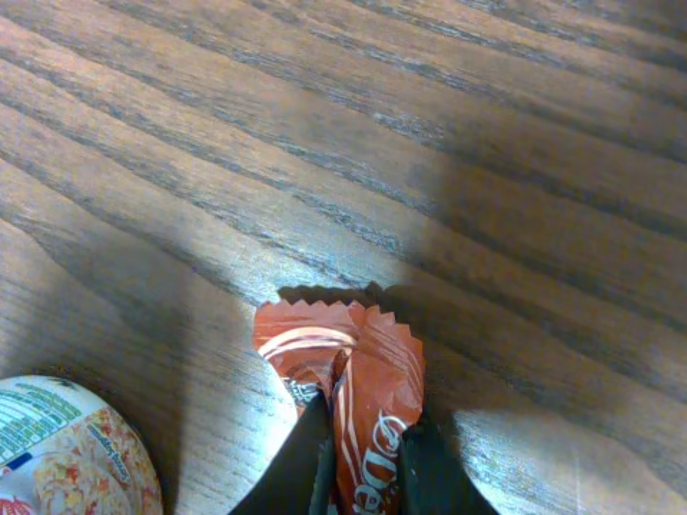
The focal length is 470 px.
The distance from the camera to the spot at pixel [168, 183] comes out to 10.6cm.
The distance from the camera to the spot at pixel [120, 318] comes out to 11.6cm.
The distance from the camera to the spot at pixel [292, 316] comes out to 9.9cm.
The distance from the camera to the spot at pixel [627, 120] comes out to 7.8cm.
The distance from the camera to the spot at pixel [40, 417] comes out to 10.6cm.
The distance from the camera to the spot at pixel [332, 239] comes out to 9.7cm.
